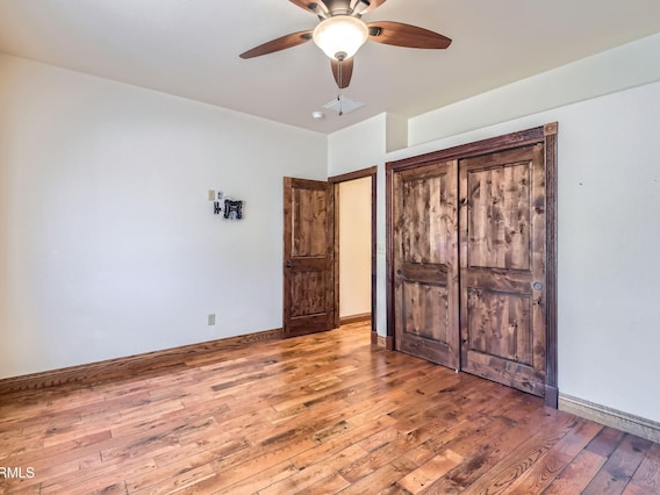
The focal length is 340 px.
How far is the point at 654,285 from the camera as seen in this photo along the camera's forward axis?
227 cm

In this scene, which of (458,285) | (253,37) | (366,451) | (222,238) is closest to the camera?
(366,451)

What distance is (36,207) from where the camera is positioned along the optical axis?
9.67ft

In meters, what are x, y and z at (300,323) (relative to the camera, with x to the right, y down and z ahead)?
(-0.41, 1.04, 4.63)

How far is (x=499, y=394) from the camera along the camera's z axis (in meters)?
2.88

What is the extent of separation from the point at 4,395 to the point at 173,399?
1422 mm

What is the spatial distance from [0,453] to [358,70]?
377cm

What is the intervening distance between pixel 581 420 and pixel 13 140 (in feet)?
16.5

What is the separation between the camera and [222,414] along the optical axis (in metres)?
2.53

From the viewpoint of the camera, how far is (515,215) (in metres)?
2.98

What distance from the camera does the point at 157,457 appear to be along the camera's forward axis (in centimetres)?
202

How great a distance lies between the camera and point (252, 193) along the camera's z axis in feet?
14.0

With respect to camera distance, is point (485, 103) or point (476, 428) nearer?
point (476, 428)

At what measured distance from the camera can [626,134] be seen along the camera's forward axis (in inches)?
93.3

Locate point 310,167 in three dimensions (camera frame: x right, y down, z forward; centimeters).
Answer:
(-28, -112, 479)

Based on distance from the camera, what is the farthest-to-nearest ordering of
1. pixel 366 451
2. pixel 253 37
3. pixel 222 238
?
pixel 222 238, pixel 253 37, pixel 366 451

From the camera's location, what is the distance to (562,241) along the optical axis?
267 centimetres

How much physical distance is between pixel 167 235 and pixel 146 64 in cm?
163

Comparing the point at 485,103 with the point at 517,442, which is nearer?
the point at 517,442

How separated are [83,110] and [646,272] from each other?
4731mm

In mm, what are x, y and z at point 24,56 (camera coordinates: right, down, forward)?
(-2601, -1628, 2845)

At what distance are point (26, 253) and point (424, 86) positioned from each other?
3.99 m
